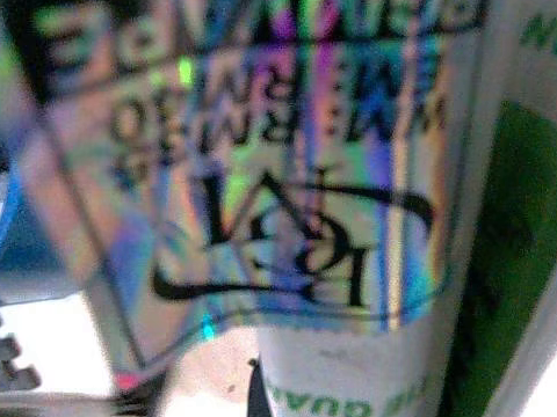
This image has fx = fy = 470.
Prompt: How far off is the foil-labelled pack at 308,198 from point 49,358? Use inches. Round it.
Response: roughly 28 inches

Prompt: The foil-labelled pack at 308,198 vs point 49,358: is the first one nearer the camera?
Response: yes

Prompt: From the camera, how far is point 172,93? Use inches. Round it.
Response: roughly 2 inches

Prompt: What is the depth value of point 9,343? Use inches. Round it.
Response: roughly 27 inches

